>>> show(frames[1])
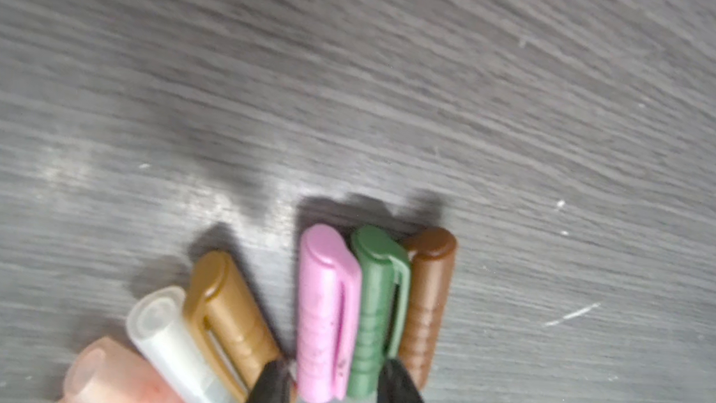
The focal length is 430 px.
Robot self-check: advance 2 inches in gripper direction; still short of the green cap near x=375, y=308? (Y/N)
N.
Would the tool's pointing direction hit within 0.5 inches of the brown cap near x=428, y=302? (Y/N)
N.
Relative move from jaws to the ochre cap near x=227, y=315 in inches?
left: 1.0, up: 0.1, forward: 0.6
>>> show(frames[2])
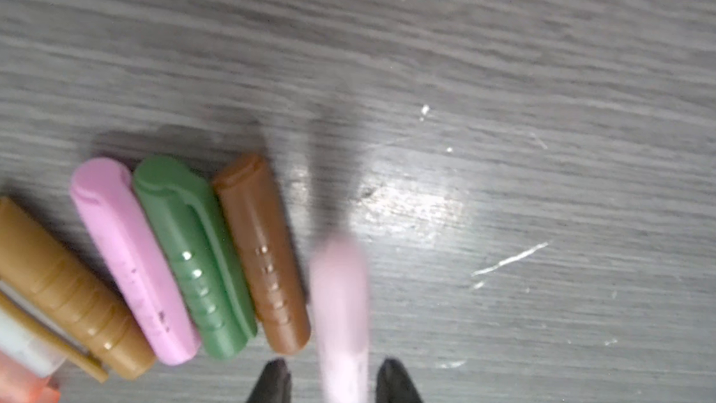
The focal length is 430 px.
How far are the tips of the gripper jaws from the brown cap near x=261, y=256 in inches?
1.2
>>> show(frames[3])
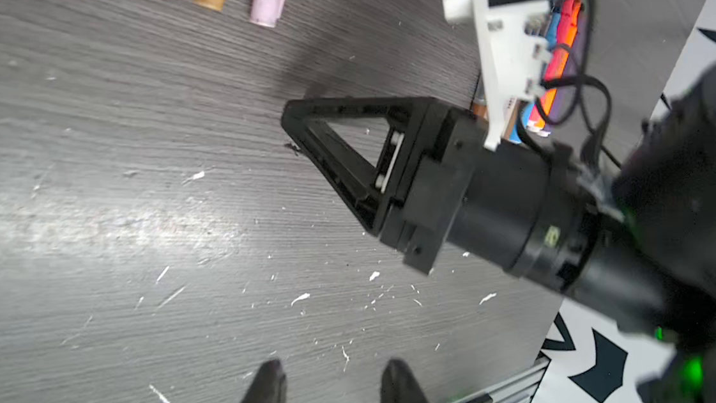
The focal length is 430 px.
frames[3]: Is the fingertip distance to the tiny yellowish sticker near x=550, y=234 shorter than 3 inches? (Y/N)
N.
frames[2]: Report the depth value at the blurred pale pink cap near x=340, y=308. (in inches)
4.7
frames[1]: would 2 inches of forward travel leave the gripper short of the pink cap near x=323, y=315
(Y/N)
N.
